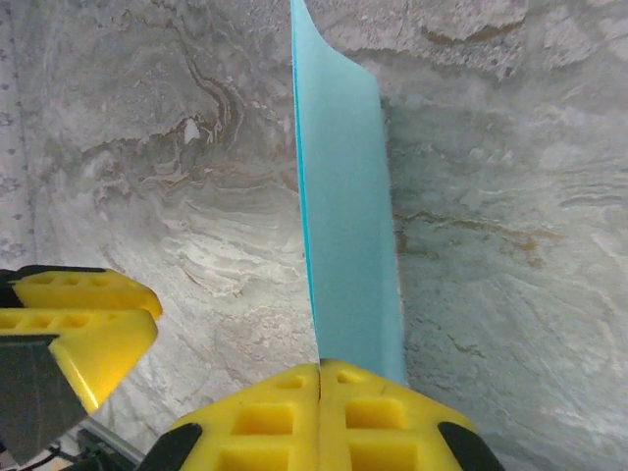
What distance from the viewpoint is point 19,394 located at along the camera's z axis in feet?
0.458

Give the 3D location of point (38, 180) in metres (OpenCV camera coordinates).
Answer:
(-0.438, -0.089, 0.601)

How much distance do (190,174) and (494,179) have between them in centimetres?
22.1

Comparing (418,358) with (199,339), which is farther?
(199,339)

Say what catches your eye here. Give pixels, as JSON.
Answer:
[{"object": "sheet", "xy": [348, 216]}]

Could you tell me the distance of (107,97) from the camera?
1.287 feet

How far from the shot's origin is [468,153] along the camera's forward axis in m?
0.151

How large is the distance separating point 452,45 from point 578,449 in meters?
0.157

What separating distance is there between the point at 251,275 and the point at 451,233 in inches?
5.39

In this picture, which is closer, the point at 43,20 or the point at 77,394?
the point at 77,394

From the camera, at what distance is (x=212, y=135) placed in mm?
269

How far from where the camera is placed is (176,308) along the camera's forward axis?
1.059 ft

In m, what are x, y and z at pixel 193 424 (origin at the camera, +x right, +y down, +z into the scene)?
(-0.020, 0.032, 0.064)

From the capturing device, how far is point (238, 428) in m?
0.069

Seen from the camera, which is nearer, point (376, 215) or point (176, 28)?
point (376, 215)

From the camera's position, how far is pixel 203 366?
0.299 metres

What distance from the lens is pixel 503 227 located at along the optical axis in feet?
0.473

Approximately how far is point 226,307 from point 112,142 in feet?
0.780
